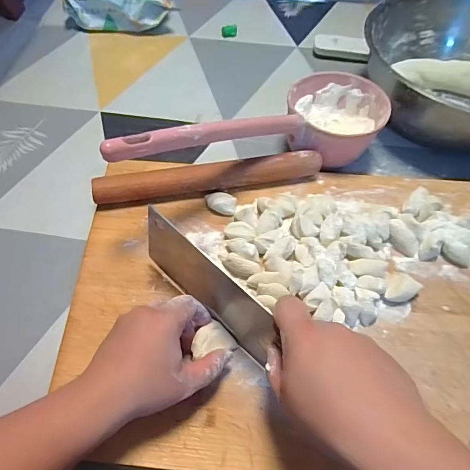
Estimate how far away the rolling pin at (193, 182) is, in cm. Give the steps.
Endpoints: (91, 194), (321, 163)
True span ≈ 27.2 cm
Span in the image = sqrt((321 - 91)^2 + (194 - 163)^2) = 232 px
Focal length ≈ 390 px
Depth = focal length * true span / span in the image = 390 * 27.2 / 232 = 45.7 cm
